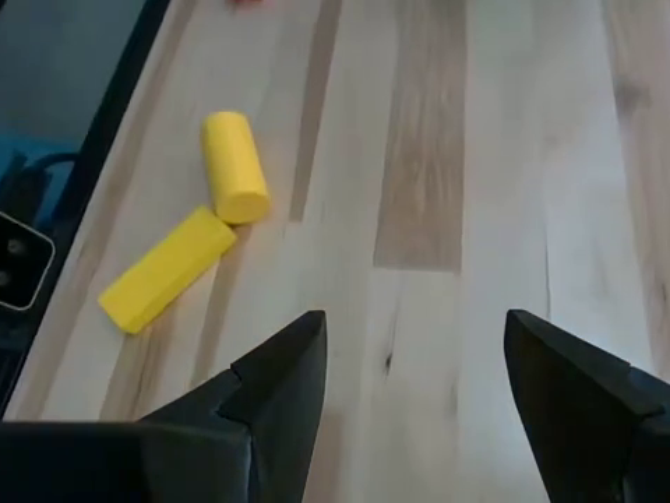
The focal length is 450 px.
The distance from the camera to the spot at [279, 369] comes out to 0.075 metres.
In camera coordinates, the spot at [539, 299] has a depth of 0.216 metres.
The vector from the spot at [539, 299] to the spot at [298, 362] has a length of 0.173 metres.
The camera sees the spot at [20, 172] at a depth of 0.264 metres.
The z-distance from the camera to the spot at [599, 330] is 0.204 metres.
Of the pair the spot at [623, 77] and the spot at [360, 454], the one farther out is the spot at [623, 77].
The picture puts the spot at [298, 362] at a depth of 0.080 metres.
